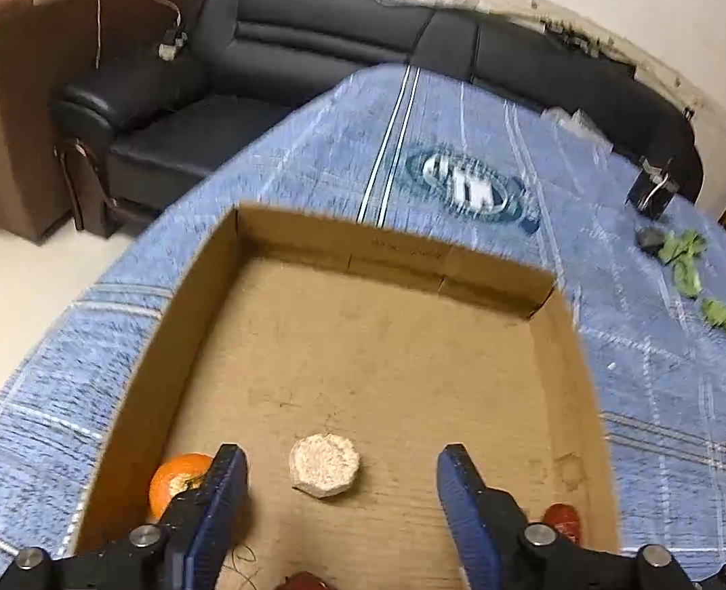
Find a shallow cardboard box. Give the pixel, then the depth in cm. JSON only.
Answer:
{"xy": [564, 325], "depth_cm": 22.6}

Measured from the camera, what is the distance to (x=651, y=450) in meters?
0.215

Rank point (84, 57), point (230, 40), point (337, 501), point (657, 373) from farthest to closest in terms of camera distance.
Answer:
point (230, 40)
point (84, 57)
point (657, 373)
point (337, 501)

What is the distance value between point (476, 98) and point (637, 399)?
1.594 feet

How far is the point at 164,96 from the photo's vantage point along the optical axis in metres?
1.098

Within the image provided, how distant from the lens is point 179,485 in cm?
12.1

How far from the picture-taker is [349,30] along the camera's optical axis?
113.8 centimetres

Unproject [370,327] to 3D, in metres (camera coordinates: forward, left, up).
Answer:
(0.228, -0.004, -0.018)

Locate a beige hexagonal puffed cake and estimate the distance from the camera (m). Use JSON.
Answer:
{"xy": [323, 466], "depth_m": 0.151}

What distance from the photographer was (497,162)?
43.3cm

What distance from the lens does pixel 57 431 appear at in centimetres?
14.1

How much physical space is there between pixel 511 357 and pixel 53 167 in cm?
149.1

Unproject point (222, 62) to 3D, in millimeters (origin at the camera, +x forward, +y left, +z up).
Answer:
(1221, 465, 815)

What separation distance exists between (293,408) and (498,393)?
0.112m

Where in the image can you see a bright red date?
(562, 518)

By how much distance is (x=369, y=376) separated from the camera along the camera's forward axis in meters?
0.205

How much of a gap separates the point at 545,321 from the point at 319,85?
1.190 meters

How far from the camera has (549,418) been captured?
21.0 centimetres

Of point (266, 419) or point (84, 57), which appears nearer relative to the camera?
point (266, 419)

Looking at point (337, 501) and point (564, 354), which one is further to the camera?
point (564, 354)
